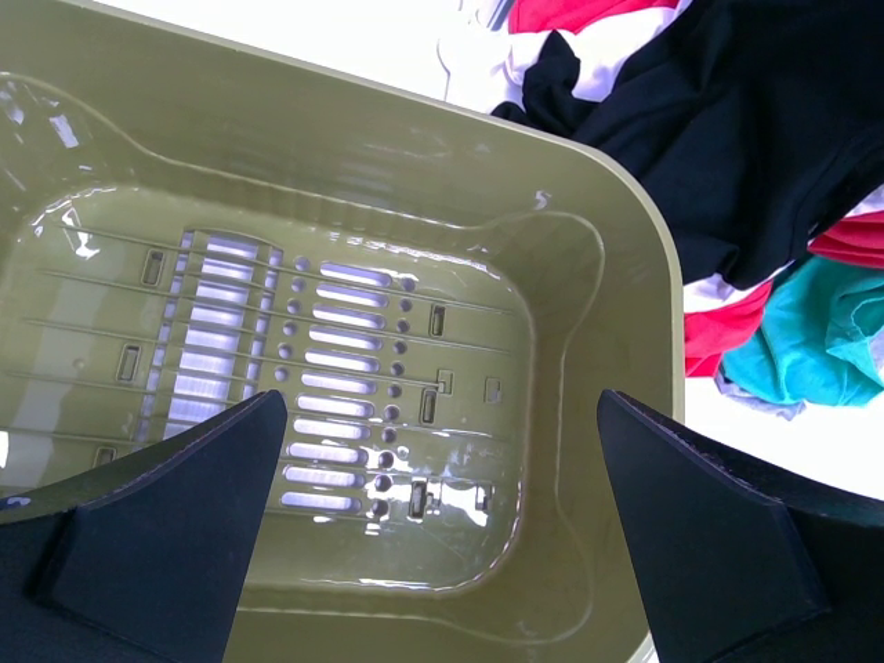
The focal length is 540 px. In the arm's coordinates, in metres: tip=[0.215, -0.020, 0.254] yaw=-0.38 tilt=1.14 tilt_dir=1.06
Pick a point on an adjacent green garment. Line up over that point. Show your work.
Adjacent green garment: at (811, 352)
Going straight down, the gripper lands at: (351, 443)
Offset right in the image ≈ 0.388 m
Offset up in the image ≈ 0.081 m
Image right, in the arm's axes = (cos(yaw), sin(yaw)) = (cos(-0.38), sin(-0.38)) = (0.929, -0.371)
Image up, in the arm's axes = (-sin(yaw), cos(yaw)) = (0.371, 0.929)
Move = offset right × image right + offset up × image up = 0.388 × (0.929, -0.371) + 0.081 × (0.371, 0.929) = (0.391, -0.069) m
New position = tip + move = (0.215, -0.020) + (0.391, -0.069) = (0.606, -0.089) m
Distance to move = √(0.391² + (-0.069)²) = 0.397 m
Lined up before the move (within 0.02 m)? 0.397 ≥ 0.02, so no
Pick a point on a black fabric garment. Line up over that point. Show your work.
Black fabric garment: at (743, 116)
Going straight down, the gripper lands at: (351, 443)
Offset right in the image ≈ 0.280 m
Offset up in the image ≈ 0.248 m
Image right, in the arm's axes = (cos(yaw), sin(yaw)) = (cos(-0.38), sin(-0.38)) = (0.929, -0.371)
Image up, in the arm's axes = (-sin(yaw), cos(yaw)) = (0.371, 0.929)
Move = offset right × image right + offset up × image up = 0.280 × (0.929, -0.371) + 0.248 × (0.371, 0.929) = (0.352, 0.127) m
New position = tip + move = (0.215, -0.020) + (0.352, 0.127) = (0.567, 0.107) m
Distance to move = √(0.352² + 0.127²) = 0.374 m
Lined up before the move (within 0.02 m)? 0.374 ≥ 0.02, so no
